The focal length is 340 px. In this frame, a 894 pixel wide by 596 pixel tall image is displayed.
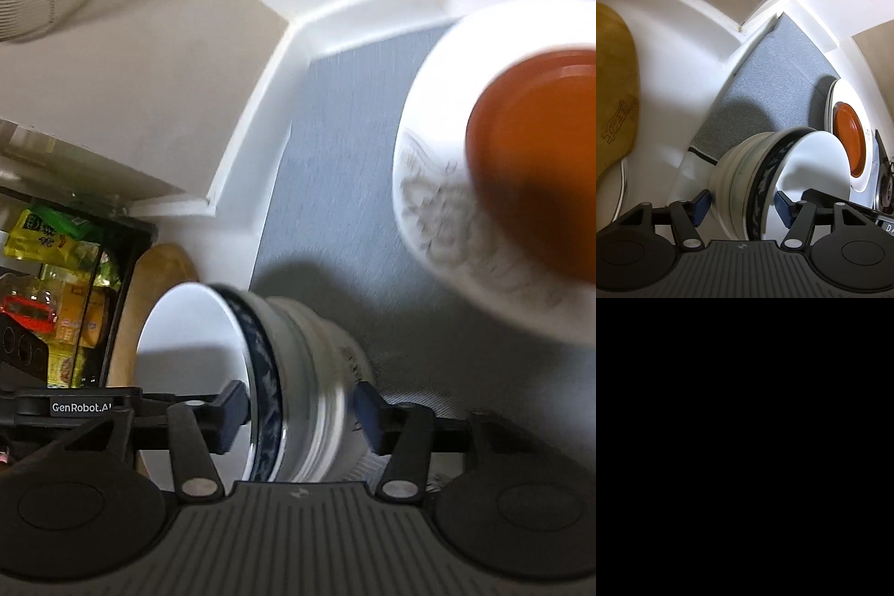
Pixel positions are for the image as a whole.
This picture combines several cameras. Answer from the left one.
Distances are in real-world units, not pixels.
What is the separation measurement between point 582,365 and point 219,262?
323 millimetres

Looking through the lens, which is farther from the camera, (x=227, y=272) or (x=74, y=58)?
(x=227, y=272)

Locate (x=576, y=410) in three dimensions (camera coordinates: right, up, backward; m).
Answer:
(0.125, -0.049, -0.108)

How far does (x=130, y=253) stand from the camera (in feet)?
1.68

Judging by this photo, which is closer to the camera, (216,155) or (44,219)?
(216,155)

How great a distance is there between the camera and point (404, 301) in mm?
188

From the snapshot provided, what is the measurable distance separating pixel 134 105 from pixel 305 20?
0.648 feet

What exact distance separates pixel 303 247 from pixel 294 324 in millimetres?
115

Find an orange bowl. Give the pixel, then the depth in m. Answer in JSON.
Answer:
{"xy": [573, 166], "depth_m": 0.119}

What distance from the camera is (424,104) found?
0.17 m

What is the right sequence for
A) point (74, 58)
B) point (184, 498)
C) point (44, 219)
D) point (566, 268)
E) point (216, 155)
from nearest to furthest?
1. point (184, 498)
2. point (566, 268)
3. point (74, 58)
4. point (216, 155)
5. point (44, 219)

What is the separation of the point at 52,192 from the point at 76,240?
11.0cm

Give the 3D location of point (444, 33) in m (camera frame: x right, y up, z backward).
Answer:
(0.116, 0.214, -0.193)

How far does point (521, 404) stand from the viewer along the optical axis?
12.8 cm

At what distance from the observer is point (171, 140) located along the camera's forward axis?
0.801 feet

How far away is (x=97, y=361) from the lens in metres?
0.51

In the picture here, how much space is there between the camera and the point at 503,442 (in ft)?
0.22

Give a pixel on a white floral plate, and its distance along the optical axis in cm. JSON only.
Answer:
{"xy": [449, 220], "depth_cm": 14.9}

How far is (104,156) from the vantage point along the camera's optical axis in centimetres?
21.3
